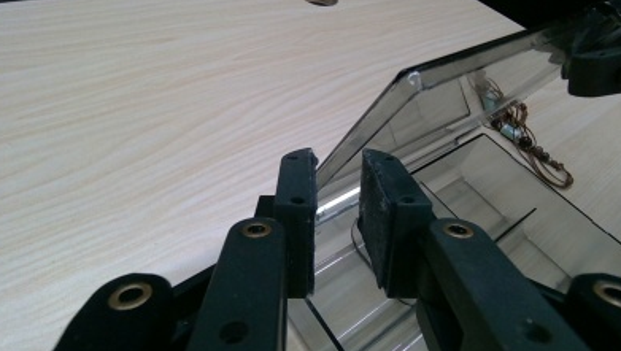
Question: How far is the surface at (599, 261) located from the surface at (73, 131) in centimetres? Just the number.
Answer: 36.9

Question: From where this photo was taken, how far away is the surface at (73, 131) in centimetres? Just the number.
Answer: 25.1

Question: Camera distance of the surface at (578, 331) in centimetres? Just the number.
Answer: 5.7

